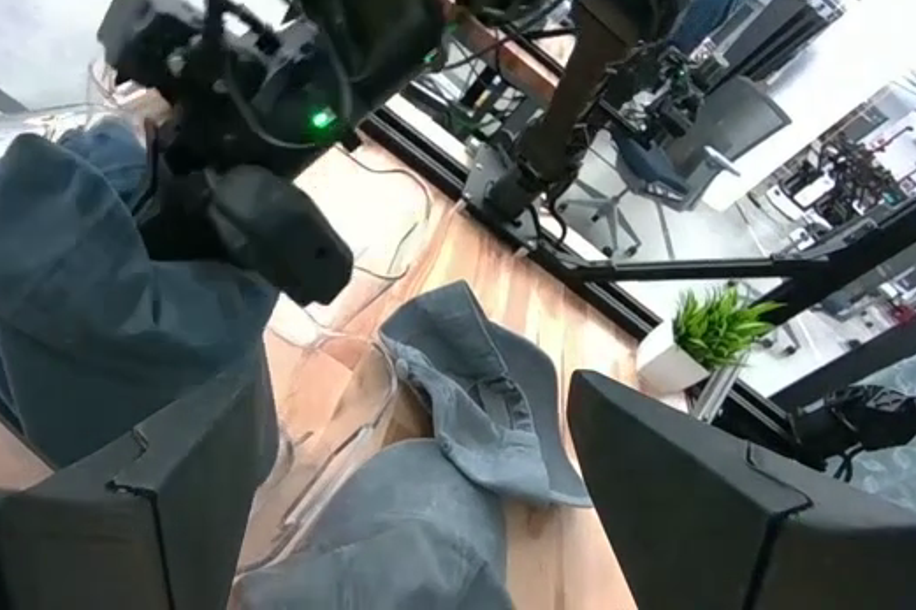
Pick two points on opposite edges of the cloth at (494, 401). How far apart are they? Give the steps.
Real size ≈ 19.7 cm
Edges: (432, 292), (552, 503)
Apparent size = √((552 − 432)² + (503 − 292)²) = 243 px
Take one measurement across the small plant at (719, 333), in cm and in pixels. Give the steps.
Real size ≈ 10.5 cm
Edges: (706, 367), (736, 290)
Apparent size = √((736 − 706)² + (367 − 290)²) = 83 px
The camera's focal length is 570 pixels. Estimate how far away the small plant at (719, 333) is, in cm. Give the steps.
Distance = focal length × real size / apparent size = 570 × 10.5 / 83 = 72.1 cm
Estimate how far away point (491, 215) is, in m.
0.782
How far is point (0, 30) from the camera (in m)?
1.844
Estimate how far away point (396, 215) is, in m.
0.678
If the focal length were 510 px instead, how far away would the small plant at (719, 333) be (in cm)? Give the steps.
Distance = focal length × real size / apparent size = 510 × 10.5 / 83 = 64.5 cm
